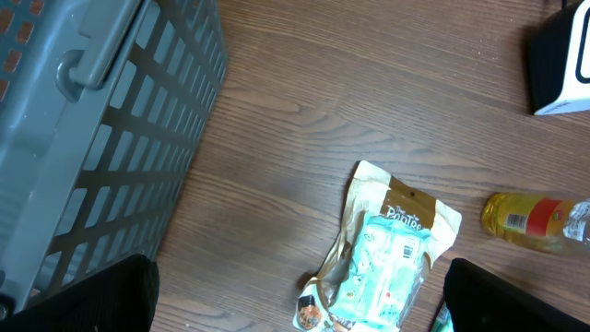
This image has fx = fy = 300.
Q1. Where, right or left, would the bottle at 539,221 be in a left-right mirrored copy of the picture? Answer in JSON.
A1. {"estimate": "left"}

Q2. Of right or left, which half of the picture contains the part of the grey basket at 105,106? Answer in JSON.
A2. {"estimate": "left"}

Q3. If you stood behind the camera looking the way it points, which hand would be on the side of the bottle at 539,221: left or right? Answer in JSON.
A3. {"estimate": "right"}

